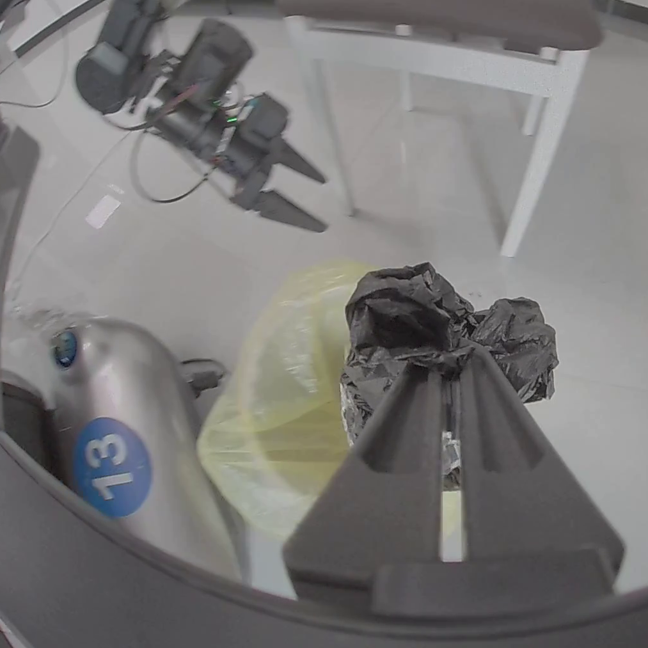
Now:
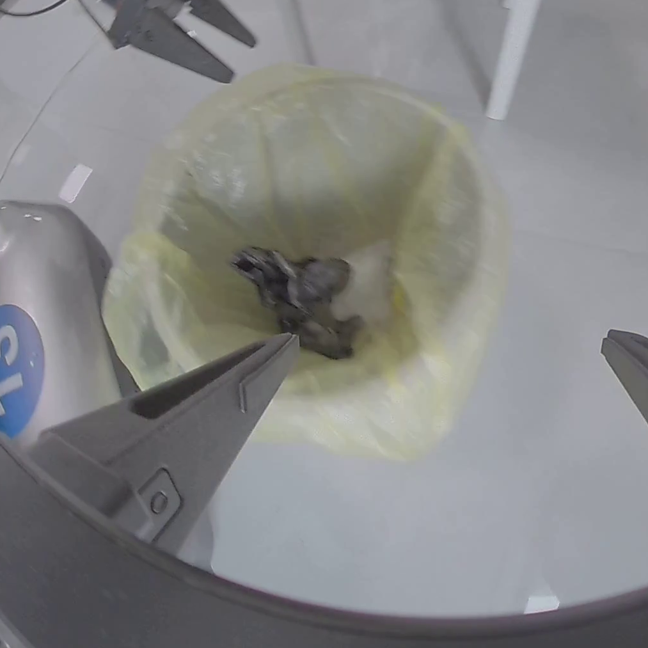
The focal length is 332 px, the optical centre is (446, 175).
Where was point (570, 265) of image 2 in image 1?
[562, 393]
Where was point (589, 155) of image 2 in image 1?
[589, 289]
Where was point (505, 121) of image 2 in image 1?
[516, 259]
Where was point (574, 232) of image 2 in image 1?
[569, 363]
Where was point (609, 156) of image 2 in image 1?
[607, 289]
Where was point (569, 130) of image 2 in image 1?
[573, 265]
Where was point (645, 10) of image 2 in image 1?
out of view
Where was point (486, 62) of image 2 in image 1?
[503, 194]
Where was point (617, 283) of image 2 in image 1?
[603, 409]
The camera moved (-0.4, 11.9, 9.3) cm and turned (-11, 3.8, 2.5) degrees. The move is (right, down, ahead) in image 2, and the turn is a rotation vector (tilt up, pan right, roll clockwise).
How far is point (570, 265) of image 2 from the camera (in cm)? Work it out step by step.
Same point in image 1: (562, 393)
Lens distortion: too large to triangulate
Estimated depth: about 42.2 cm
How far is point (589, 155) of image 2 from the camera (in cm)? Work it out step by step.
Same point in image 1: (589, 289)
Lens distortion: too large to triangulate
Estimated depth: about 52.2 cm
